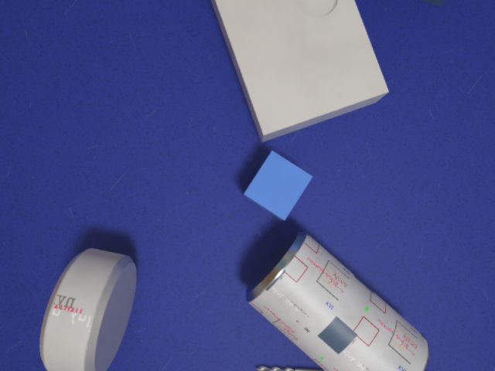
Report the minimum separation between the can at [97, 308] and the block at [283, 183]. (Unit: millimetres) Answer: 95
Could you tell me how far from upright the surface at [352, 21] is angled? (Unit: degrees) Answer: 90
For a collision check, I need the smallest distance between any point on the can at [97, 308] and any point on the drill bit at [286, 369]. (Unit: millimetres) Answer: 108
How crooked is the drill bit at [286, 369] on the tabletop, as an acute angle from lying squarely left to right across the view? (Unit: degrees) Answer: 3
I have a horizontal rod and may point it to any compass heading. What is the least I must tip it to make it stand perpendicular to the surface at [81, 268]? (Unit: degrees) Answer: 39
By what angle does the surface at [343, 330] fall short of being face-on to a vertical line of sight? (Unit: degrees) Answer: 1
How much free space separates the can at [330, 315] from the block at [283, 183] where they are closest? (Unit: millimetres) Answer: 14
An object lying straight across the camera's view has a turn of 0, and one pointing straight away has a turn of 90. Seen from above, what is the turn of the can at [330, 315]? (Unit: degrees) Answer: 41
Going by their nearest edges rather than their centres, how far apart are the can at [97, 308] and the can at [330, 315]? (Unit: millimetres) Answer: 85
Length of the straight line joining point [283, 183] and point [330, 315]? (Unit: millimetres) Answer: 94
